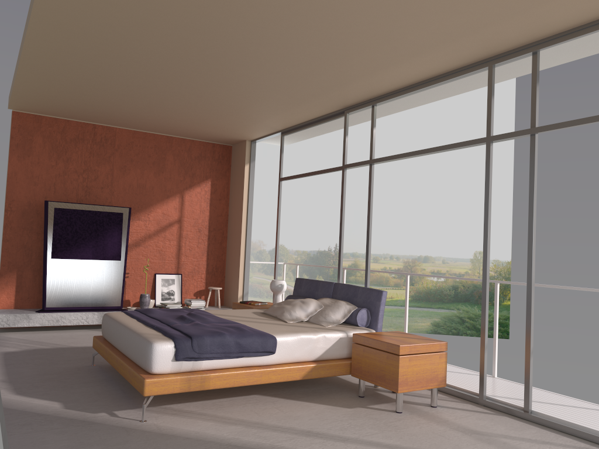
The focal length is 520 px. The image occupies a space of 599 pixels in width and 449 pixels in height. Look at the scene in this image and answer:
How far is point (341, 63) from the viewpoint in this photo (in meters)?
5.10

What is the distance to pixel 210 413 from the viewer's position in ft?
13.3

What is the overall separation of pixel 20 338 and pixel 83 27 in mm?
4236

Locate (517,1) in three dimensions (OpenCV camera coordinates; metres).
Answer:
(1.57, -1.60, 3.73)

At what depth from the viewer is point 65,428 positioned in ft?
11.7

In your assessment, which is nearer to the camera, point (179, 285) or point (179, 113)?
point (179, 113)

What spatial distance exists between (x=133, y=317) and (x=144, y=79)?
2.69 m

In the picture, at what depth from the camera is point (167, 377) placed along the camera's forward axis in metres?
3.89

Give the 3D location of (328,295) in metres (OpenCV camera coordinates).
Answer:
(0.33, 0.82, 5.96)

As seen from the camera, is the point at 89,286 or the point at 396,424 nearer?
the point at 396,424

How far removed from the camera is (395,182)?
995 inches

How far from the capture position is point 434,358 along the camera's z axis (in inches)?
175

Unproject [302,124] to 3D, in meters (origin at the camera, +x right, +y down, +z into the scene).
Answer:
(0.05, -1.45, 7.52)

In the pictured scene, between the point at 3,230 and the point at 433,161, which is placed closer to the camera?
the point at 3,230

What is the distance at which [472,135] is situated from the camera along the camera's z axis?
24.9 metres

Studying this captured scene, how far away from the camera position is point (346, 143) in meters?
6.62

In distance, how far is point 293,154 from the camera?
26040 millimetres

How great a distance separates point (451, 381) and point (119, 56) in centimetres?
464

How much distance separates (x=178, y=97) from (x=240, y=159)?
8.54ft

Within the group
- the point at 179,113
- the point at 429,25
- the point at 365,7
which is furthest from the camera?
the point at 179,113

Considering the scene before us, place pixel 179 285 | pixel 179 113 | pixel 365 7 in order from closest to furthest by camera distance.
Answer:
pixel 365 7 < pixel 179 113 < pixel 179 285

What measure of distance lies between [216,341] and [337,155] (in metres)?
22.2

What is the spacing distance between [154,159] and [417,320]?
1891 centimetres
